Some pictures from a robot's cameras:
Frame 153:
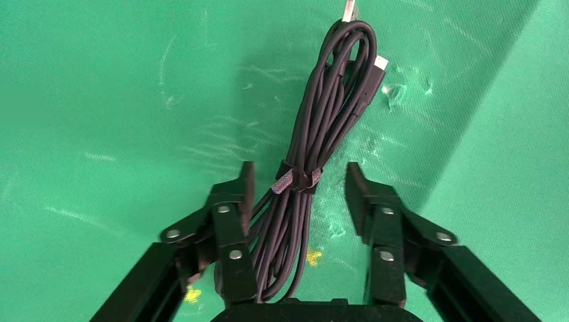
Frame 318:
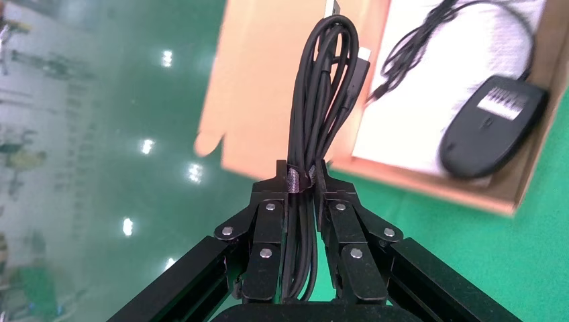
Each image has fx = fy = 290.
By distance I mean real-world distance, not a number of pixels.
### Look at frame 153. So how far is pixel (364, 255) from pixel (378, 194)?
The distance separating pixel (364, 255) and pixel (378, 194) is roughly 84mm.

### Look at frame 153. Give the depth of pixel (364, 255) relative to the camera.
Looking through the camera, pixel (364, 255) is about 199mm away.

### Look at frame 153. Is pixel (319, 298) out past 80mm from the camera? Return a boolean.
true

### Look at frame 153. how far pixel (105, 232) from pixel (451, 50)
Taking depth into account, pixel (105, 232) and pixel (451, 50) are 251mm apart.

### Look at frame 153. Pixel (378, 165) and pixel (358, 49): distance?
From pixel (378, 165) to pixel (358, 49) it is 73mm.

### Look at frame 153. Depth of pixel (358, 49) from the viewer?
By my estimate, pixel (358, 49) is 166mm from the camera.

